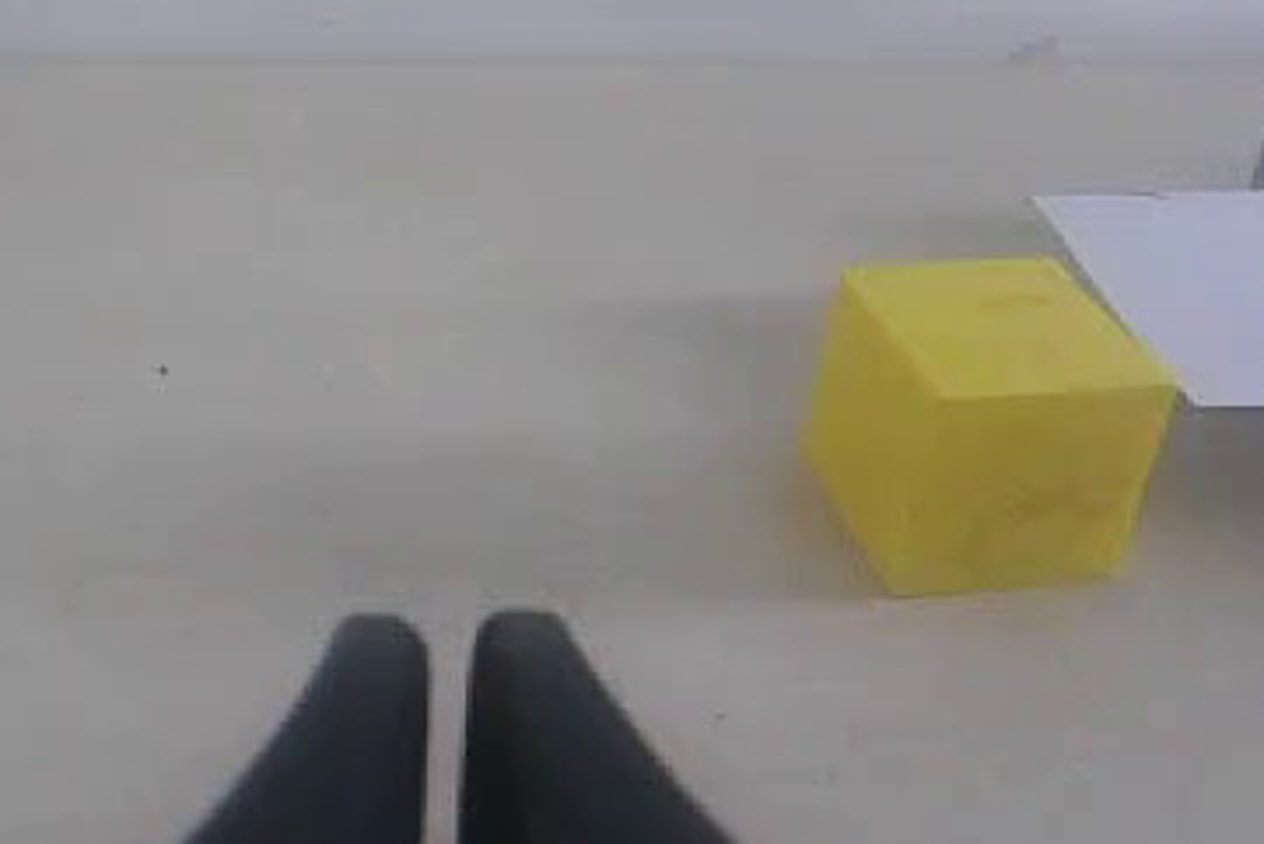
**Question:** Width of the yellow cube at (992, 425) please. In centimetres, please.
**Answer:** About 9 cm, judging by the image.

**Question:** what is distance of the yellow cube at (992, 425) to the camera
In centimetres, please.
**Answer:** The camera is 39 cm from the yellow cube at (992, 425).

